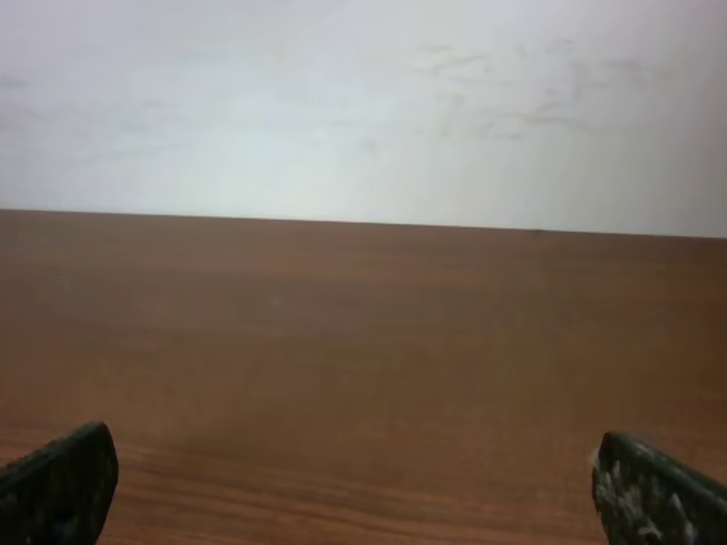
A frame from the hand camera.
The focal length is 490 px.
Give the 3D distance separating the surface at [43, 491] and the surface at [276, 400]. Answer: 28.8 cm.
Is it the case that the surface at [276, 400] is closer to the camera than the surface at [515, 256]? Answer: Yes.
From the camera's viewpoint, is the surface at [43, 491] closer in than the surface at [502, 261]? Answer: Yes.
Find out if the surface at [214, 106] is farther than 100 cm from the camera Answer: No.
